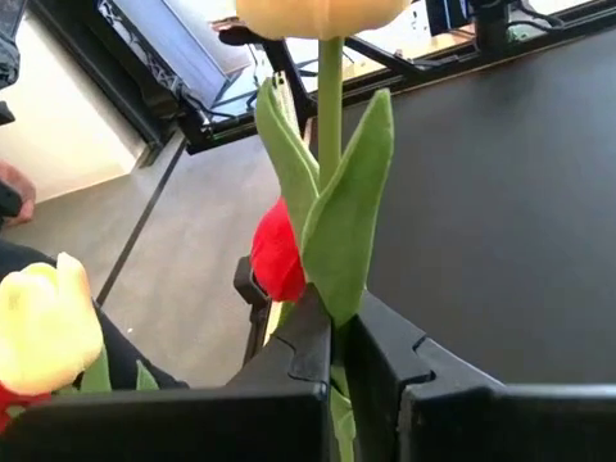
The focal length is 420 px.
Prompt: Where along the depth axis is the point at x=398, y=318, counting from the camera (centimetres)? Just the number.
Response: 8.3

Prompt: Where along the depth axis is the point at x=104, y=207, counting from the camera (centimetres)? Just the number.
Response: 307.3

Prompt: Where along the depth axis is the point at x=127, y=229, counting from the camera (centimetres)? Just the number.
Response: 271.3

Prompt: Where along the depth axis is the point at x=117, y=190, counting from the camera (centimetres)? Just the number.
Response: 321.4

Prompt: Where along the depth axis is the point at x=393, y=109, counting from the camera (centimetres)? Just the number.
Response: 73.9

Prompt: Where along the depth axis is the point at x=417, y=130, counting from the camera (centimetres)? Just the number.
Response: 66.7

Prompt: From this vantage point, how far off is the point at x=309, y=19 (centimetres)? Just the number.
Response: 8.4

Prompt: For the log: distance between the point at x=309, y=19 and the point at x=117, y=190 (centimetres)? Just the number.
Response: 347.2

